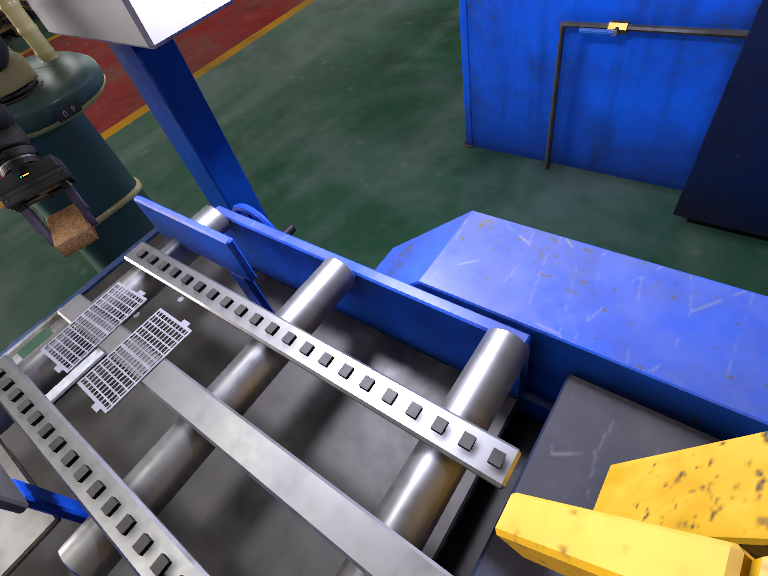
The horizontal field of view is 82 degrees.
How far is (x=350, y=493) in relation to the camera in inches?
22.90

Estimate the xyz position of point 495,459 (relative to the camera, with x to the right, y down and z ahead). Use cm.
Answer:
(10.1, 15.5, 39.5)

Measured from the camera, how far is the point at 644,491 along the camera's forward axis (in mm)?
333

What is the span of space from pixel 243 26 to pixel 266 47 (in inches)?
26.57

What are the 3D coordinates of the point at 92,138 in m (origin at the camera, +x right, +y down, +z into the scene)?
(-0.846, -0.434, 1.270)

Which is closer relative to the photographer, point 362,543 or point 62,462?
point 362,543

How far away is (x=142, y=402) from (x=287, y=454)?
1.406 ft

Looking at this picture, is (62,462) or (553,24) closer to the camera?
(62,462)

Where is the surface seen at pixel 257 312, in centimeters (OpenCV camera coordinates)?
(-16.4, 3.2, 56.9)

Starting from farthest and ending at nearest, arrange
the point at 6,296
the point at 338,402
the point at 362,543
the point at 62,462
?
the point at 6,296
the point at 338,402
the point at 62,462
the point at 362,543

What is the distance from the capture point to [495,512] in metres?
0.578

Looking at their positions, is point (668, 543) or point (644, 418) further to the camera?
point (644, 418)

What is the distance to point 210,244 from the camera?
0.629 m

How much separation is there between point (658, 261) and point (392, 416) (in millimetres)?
1477

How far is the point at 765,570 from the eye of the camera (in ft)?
0.514

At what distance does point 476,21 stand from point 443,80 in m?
0.945

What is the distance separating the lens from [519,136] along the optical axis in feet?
6.487

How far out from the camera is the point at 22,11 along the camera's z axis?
1084 mm

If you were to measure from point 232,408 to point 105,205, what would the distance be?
115.0cm

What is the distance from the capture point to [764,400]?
41.6cm

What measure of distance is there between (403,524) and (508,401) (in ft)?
0.917

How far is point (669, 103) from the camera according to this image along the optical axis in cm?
153.3

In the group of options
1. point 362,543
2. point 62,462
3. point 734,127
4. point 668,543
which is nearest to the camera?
point 668,543
